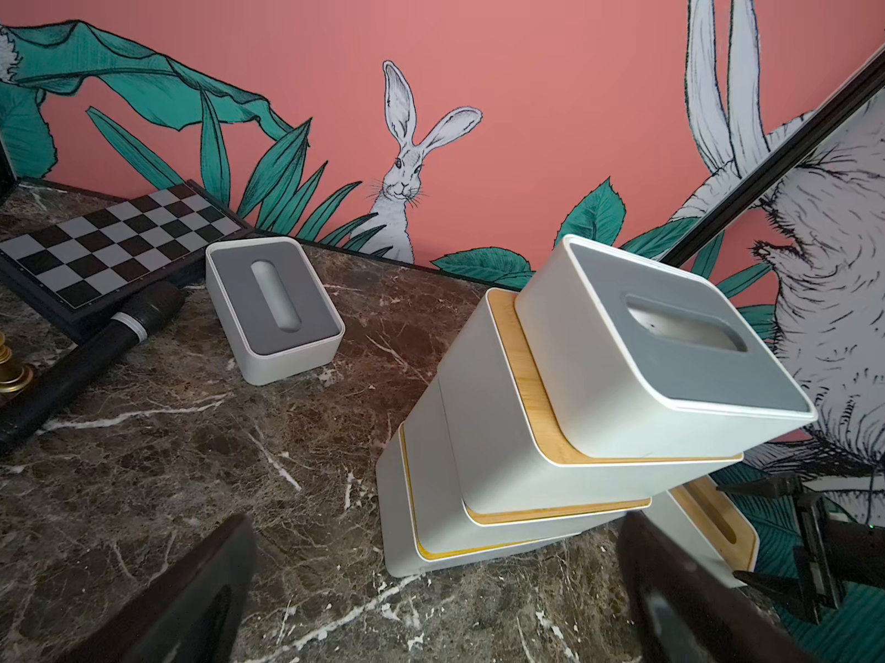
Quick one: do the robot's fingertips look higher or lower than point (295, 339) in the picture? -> Lower
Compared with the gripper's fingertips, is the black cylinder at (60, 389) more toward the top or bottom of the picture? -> Top
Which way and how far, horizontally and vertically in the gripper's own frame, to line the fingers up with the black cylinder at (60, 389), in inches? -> Left: 13.7 inches and down: 4.8 inches
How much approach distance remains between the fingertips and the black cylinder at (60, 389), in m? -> About 0.222 meters
